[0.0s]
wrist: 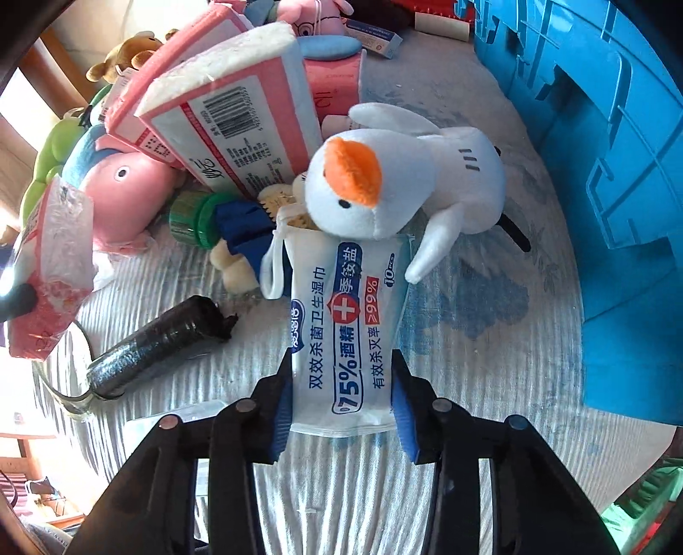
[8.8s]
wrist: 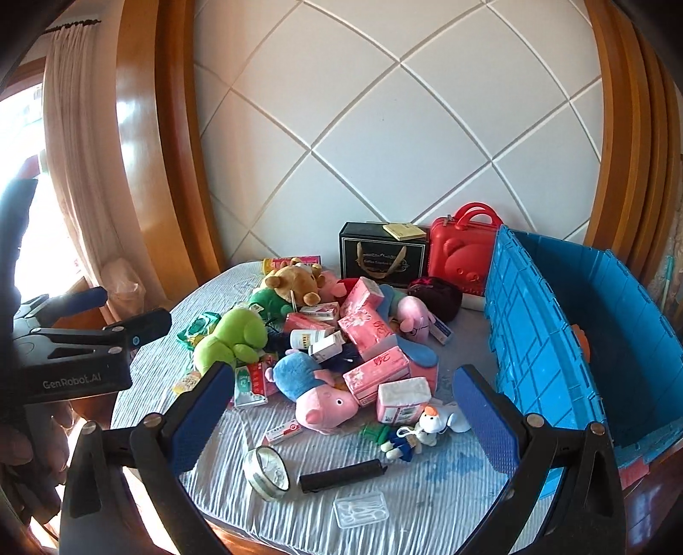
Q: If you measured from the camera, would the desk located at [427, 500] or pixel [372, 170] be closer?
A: The desk located at [427, 500]
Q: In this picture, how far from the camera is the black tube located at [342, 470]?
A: About 383 mm
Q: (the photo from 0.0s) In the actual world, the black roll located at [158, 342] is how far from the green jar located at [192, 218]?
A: About 80 mm
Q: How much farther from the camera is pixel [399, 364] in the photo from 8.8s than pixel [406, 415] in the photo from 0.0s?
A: 384 mm
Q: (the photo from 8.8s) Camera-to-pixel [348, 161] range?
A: About 741 mm
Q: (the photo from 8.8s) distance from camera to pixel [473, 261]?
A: About 685 mm
